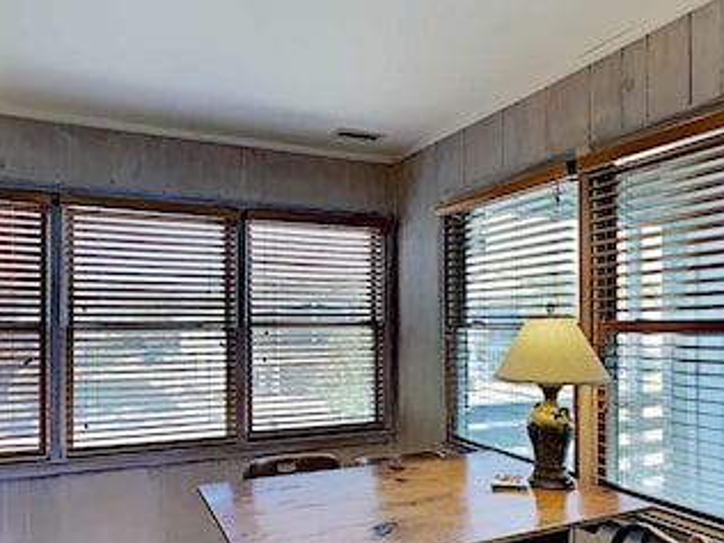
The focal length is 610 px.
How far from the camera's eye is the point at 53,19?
2261 mm

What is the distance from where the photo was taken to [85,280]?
3.21m

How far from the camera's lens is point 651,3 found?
226 centimetres

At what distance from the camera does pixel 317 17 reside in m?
2.30

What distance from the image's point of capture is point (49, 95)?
294 centimetres

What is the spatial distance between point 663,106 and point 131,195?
255 centimetres

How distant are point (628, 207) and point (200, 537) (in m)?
2.78

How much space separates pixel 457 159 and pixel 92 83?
1.91 m

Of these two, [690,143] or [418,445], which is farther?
[418,445]

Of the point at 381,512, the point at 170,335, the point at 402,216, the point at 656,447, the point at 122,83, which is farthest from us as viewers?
the point at 402,216

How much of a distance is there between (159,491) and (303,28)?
8.19 feet

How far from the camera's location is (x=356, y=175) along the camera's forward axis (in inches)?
158

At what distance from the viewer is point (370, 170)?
406cm

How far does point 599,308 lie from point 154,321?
2281 millimetres

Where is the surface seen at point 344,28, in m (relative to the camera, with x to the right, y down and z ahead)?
(-0.08, -0.89, 2.40)

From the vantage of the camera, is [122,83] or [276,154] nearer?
[122,83]

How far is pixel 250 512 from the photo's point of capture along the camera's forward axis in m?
1.94

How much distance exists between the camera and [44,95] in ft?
9.65

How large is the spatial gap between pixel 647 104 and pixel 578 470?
149cm

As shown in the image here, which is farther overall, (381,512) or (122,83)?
(122,83)

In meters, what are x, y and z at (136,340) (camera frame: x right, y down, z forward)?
(-1.27, 0.40, 3.32)

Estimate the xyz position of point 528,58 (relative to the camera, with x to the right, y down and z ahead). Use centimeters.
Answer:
(68, -87, 269)

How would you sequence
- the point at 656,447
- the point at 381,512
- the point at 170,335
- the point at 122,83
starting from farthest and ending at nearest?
the point at 170,335 > the point at 122,83 > the point at 656,447 > the point at 381,512
